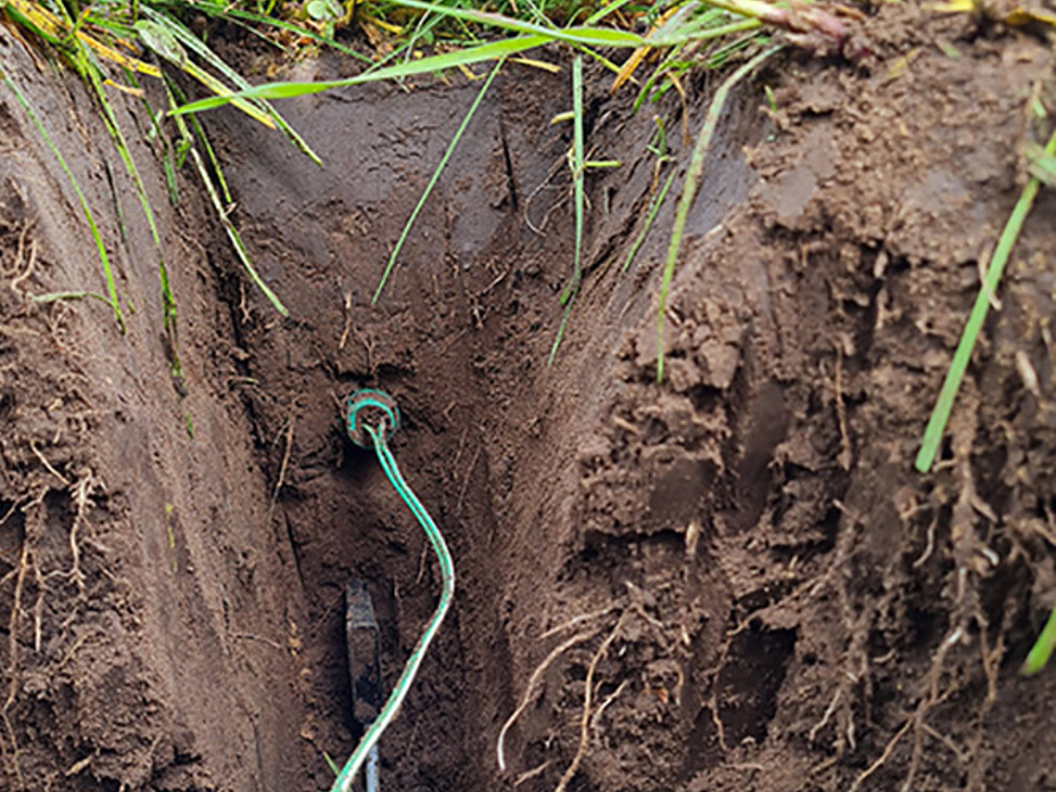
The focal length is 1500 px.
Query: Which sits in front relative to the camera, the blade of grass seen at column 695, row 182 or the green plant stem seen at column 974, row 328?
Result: green plant stem
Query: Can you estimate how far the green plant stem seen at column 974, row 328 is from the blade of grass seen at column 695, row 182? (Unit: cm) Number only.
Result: 9.3
